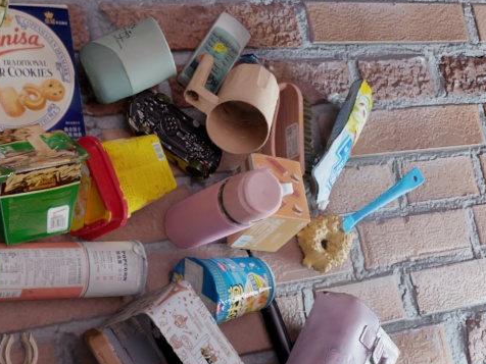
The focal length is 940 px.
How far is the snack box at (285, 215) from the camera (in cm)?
124.5
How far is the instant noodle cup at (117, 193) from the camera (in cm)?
115.2
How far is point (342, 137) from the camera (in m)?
1.323
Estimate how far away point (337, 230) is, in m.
1.340
